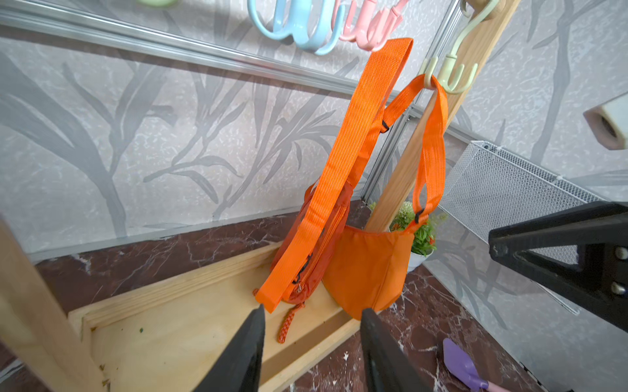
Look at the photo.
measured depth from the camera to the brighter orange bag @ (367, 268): 44 centimetres
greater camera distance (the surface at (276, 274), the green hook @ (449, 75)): The surface at (276, 274)
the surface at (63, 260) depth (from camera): 42 centimetres
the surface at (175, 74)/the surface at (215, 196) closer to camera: The surface at (175, 74)
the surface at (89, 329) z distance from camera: 34 centimetres
